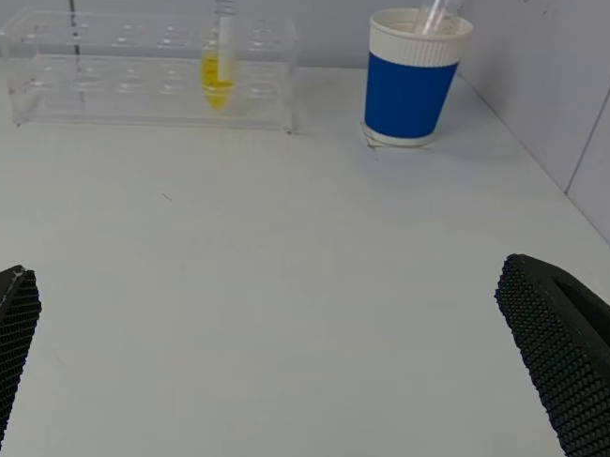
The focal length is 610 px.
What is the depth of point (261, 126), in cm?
52.5
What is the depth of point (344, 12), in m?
0.639
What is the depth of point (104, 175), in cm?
44.9
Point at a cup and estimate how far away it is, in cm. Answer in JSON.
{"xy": [415, 59], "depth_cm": 45.1}
